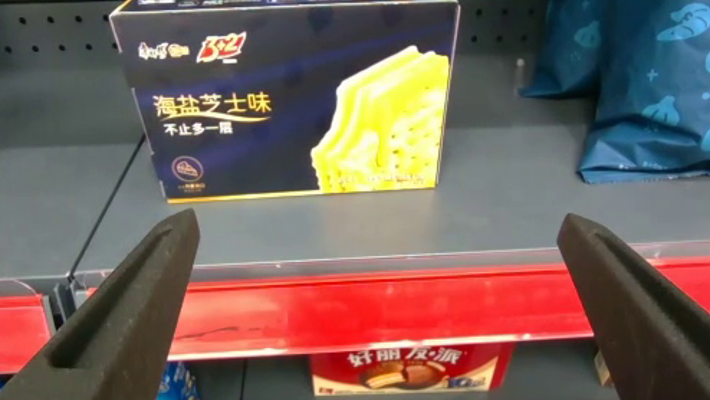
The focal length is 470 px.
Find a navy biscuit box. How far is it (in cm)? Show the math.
Location: (288, 81)
Endpoints: (136, 99), (447, 86)
Size in pixels = sqrt((447 - 136)^2 + (99 - 86)^2) = 311 px
True size ≈ 16.8 cm
Distance = focal length * true size / size in pixels = 470 * 16.8 / 311 = 25.4 cm
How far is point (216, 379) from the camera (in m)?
0.66
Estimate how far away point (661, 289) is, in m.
0.09
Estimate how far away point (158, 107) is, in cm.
25.2
